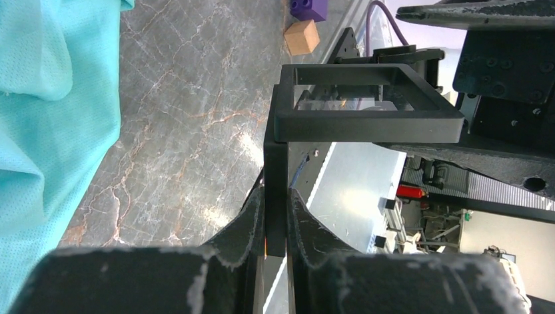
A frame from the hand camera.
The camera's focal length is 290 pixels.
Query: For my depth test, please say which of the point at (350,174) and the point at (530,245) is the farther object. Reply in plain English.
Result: Of the two, the point at (350,174) and the point at (530,245), the farther is the point at (530,245).
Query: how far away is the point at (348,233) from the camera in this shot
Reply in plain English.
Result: The camera sees the point at (348,233) at a depth of 59.5 cm.
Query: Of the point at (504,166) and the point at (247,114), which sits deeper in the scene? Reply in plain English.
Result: Of the point at (504,166) and the point at (247,114), the one farther from the camera is the point at (247,114).
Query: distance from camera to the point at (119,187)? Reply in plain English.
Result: Measured from the camera, the point at (119,187) is 21.4 cm away.
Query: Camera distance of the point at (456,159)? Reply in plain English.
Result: Along the camera's viewing axis, the point at (456,159) is 14.6 cm out.
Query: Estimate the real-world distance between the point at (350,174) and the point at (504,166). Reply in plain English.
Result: The segment joining the point at (350,174) and the point at (504,166) has a length of 43.3 cm.
